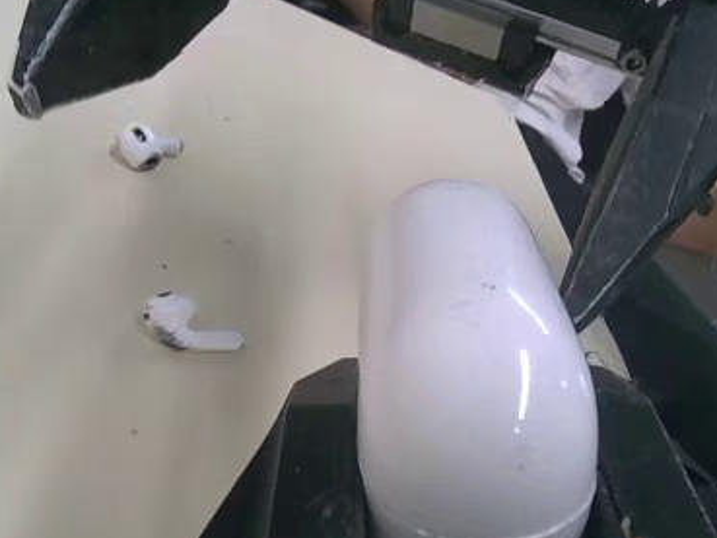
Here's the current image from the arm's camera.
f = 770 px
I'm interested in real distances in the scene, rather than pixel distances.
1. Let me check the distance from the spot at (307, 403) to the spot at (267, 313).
7.5 inches
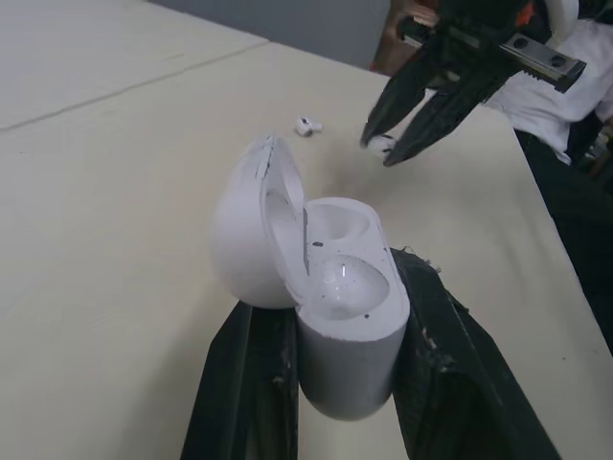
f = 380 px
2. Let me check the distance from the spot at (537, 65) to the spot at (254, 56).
16.5 inches
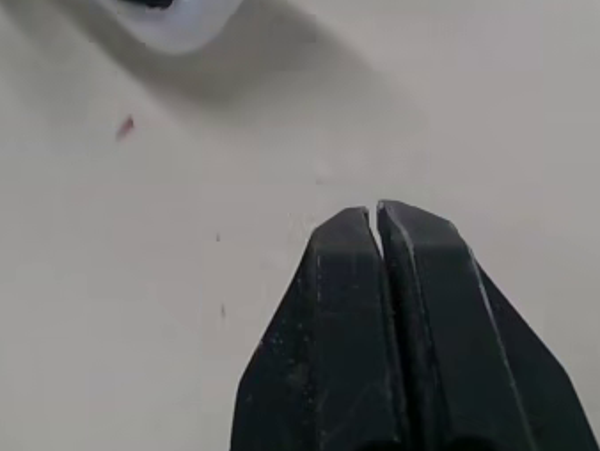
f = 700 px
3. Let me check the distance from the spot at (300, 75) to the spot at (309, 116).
0.6 inches
